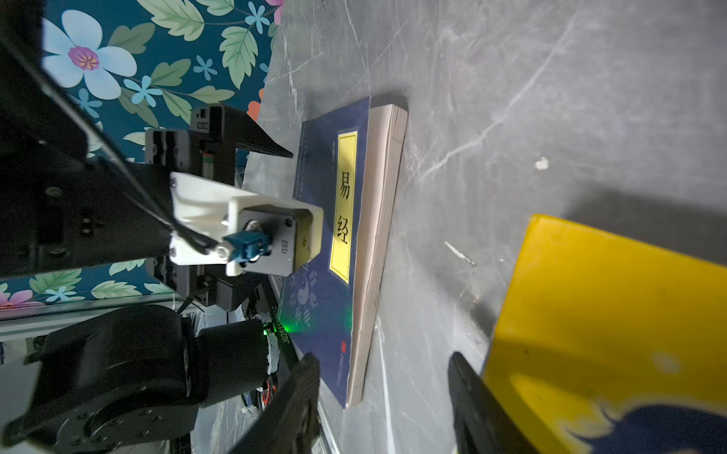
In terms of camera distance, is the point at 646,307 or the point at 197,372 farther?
the point at 197,372

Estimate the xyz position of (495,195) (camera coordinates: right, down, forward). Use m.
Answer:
(0.052, -0.010, 0.117)

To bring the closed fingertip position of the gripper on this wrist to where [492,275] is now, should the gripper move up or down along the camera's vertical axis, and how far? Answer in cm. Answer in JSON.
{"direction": "up", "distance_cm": 2.6}

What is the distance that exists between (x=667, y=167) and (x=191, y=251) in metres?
0.226

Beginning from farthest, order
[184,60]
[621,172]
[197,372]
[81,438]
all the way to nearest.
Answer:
[184,60], [197,372], [81,438], [621,172]

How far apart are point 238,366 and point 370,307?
153 millimetres

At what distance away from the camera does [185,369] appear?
0.199 m

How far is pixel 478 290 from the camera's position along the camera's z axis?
0.121m

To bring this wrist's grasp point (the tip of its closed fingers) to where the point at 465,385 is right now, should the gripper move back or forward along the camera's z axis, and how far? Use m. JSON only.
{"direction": "back", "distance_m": 0.018}

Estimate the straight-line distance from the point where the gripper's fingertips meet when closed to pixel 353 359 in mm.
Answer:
83

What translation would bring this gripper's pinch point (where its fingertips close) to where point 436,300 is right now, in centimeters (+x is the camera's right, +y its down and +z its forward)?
(3.1, -0.9, 4.3)

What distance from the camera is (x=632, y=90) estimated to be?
0.281 feet

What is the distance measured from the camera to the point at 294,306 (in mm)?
237

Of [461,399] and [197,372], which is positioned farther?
[197,372]

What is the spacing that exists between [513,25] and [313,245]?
0.483ft

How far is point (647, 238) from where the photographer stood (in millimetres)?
81

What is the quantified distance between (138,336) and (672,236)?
29.9 cm

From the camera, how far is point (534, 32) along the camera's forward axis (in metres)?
0.108

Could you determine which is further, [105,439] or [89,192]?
[105,439]

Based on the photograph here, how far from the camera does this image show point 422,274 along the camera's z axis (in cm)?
14.5

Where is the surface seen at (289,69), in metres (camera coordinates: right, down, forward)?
(-0.104, -0.160, 0.292)

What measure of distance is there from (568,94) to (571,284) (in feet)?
0.227

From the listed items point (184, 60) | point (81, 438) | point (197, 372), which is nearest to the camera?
point (81, 438)

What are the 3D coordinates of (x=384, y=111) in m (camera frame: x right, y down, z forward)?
(0.003, -0.058, 0.147)

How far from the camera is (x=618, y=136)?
0.287 ft

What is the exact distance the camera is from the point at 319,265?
206 mm

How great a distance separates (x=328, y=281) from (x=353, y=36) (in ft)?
0.596
